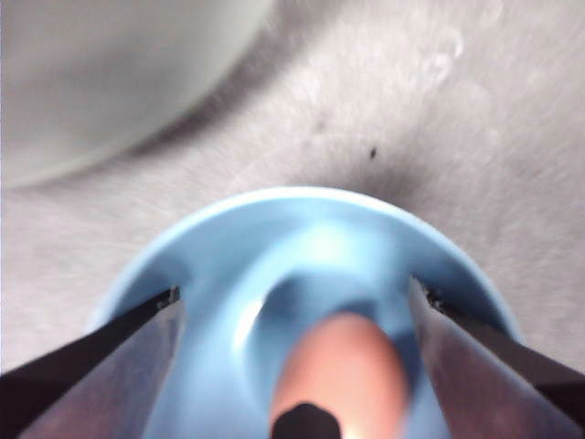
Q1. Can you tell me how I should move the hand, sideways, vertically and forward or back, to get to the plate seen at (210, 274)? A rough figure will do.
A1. 3 cm to the left; 0 cm up; 1 cm forward

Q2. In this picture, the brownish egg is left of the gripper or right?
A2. right

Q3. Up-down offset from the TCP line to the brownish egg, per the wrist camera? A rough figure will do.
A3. 1 cm down

